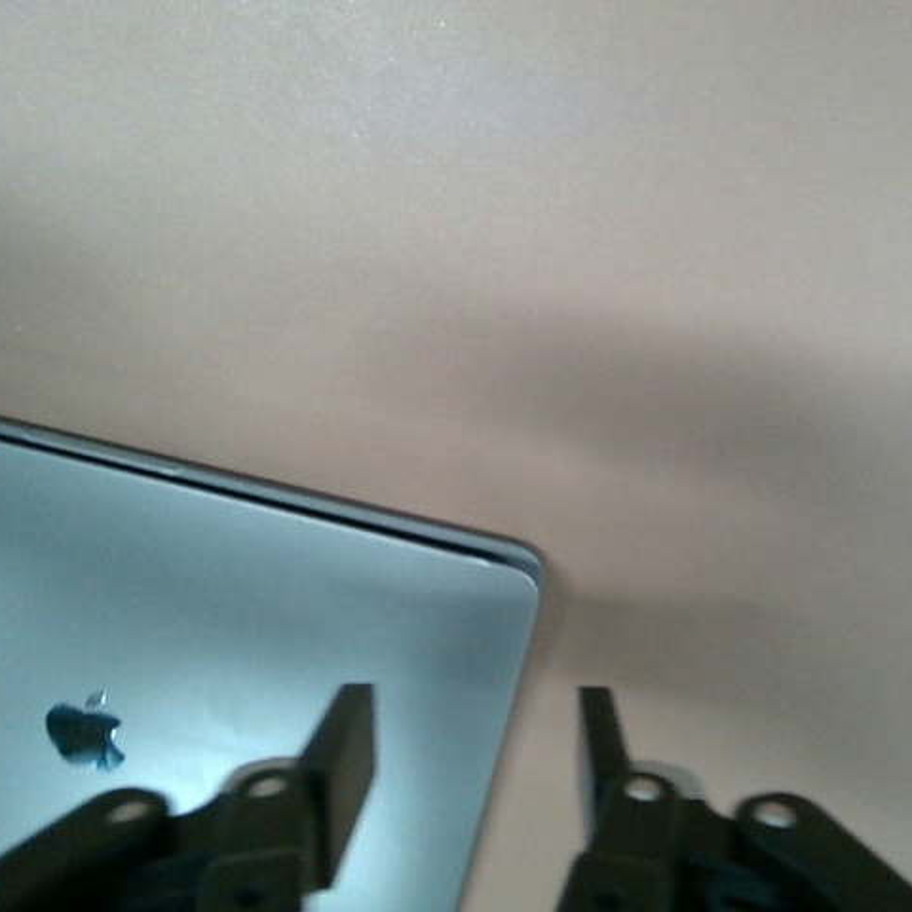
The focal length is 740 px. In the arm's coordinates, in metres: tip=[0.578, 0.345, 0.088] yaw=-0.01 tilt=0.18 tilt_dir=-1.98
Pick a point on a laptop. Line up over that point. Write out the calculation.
Laptop: at (183, 608)
Going straight down, the gripper lands at: (510, 566)
Gap right in the picture ≈ -0.116 m
Gap up in the picture ≈ -0.018 m
Picture right, in the arm's axes = (cos(yaw), sin(yaw)) = (cos(-0.01), sin(-0.01)) = (1.000, -0.010)
Picture up, in the arm's axes = (-sin(yaw), cos(yaw)) = (0.010, 1.000)
Move = gap right · picture right + gap up · picture up = -0.116 · (1.000, -0.010) + (-0.018) · (0.010, 1.000) = (-0.116, -0.017) m
New position = tip + move = (0.578, 0.345) + (-0.116, -0.017) = (0.462, 0.328) m
Distance to move = √((-0.116)² + (-0.017)²) = 0.117 m
Already lined up (within 0.02 m)? 0.117 ≥ 0.02, so no
